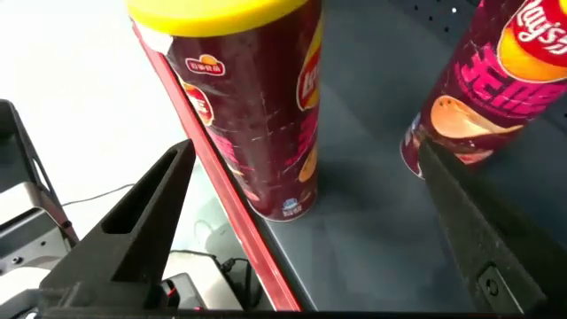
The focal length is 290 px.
The depth of the point at [154, 175] is 4 inches.
From the look of it, the point at [345, 127] is 12 inches from the camera.
Comparing the point at [471, 162] with the point at [525, 87], the nearer to the camera is the point at [525, 87].
